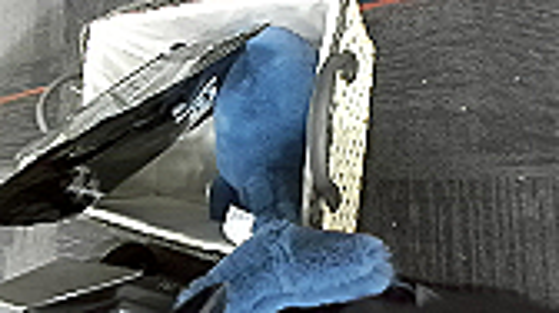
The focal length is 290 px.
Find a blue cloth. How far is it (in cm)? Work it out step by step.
Pixel: (301, 268)
Opposite edges: (214, 266), (390, 266)
Span in the image = 390 - 214 = 176 px
True span ≈ 12.4 cm
Depth = focal length · true span / span in the image = 290 · 12.4 / 176 = 20.4 cm
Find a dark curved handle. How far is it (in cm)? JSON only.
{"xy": [341, 61], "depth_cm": 24.7}
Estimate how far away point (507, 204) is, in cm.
33.5
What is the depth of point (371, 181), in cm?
40.7
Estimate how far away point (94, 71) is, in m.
0.43
